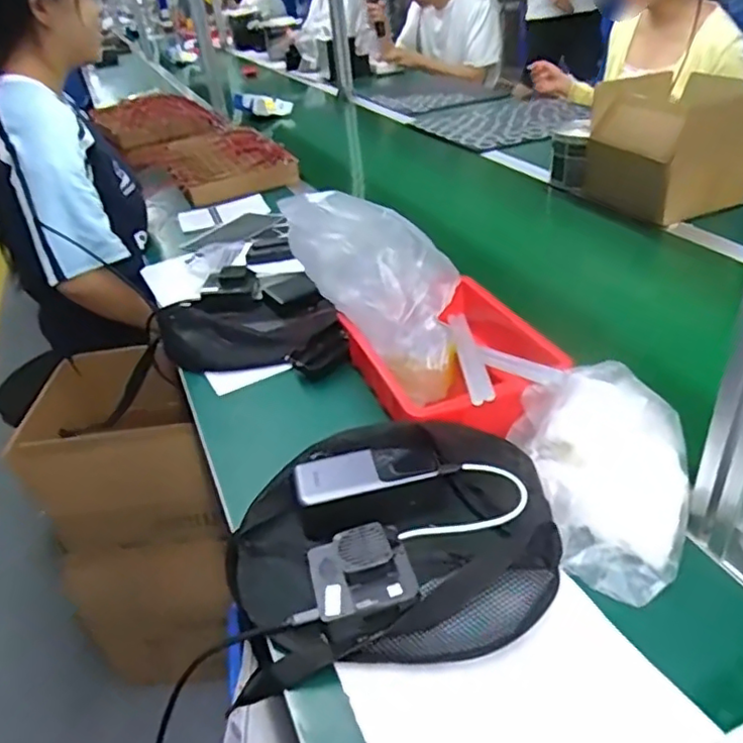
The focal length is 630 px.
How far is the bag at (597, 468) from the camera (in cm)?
53.3
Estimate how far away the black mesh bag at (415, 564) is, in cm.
53.3
